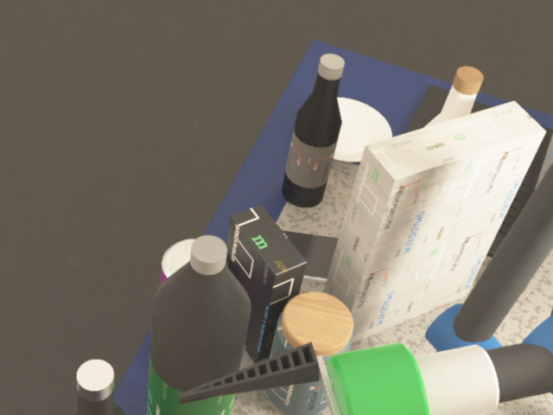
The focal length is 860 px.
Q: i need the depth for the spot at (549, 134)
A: 1364 millimetres
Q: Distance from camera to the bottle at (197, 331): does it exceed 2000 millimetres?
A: No
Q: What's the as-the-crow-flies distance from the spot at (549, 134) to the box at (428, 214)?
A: 536 millimetres
